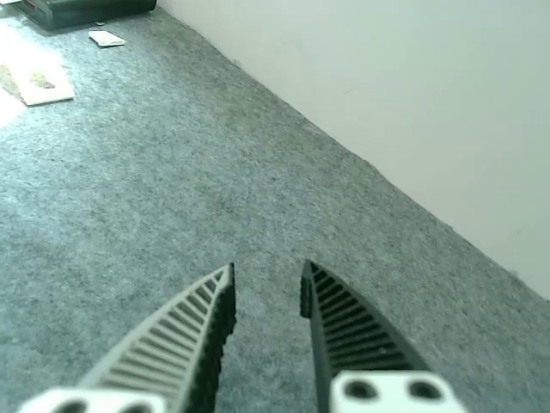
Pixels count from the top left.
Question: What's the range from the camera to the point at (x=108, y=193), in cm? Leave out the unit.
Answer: 26.5

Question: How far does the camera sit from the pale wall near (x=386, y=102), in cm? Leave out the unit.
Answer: 39.9

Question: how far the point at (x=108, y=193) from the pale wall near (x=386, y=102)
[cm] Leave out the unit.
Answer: 28.2

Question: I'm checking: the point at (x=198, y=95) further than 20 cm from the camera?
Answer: yes

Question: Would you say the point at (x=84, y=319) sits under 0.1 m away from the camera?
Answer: no

